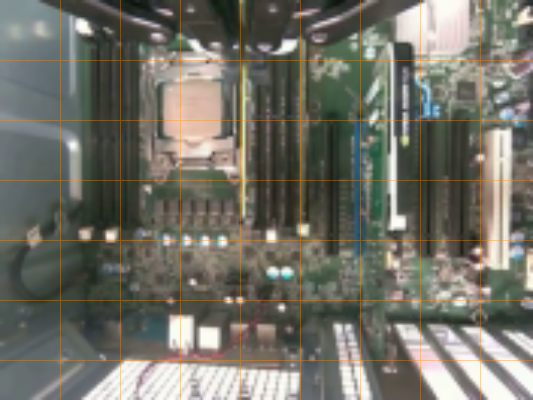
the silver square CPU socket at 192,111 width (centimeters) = 4.3
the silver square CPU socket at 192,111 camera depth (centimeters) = 23.0
